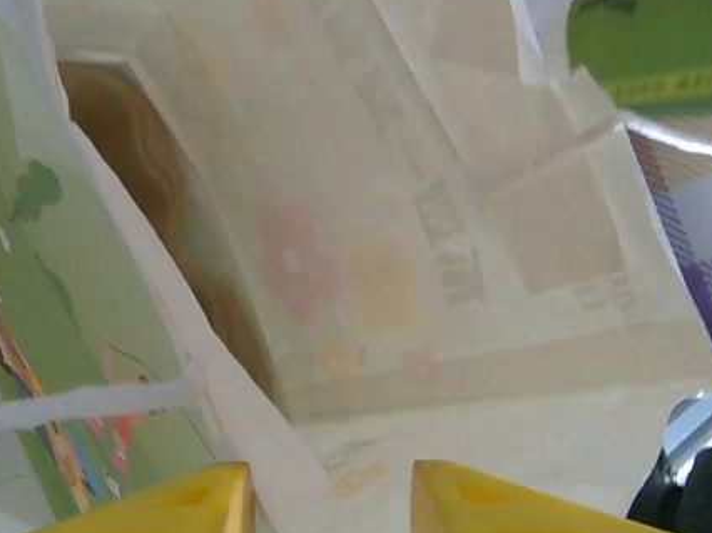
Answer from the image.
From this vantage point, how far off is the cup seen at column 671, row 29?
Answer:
Somewhere near 24.8cm.
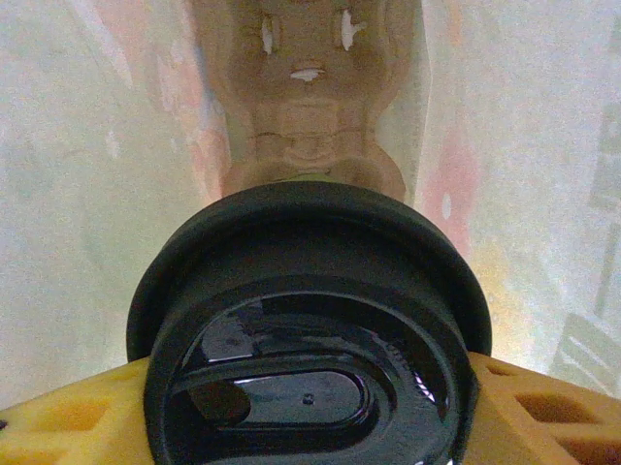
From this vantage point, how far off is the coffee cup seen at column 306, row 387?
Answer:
Somewhere near 7.9cm.
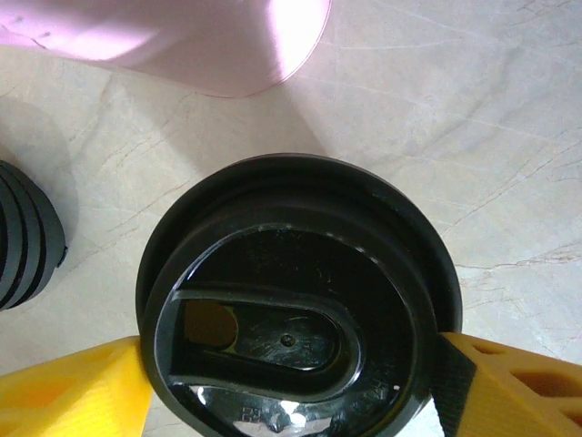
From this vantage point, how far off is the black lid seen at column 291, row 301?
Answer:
Somewhere near 8.4cm.
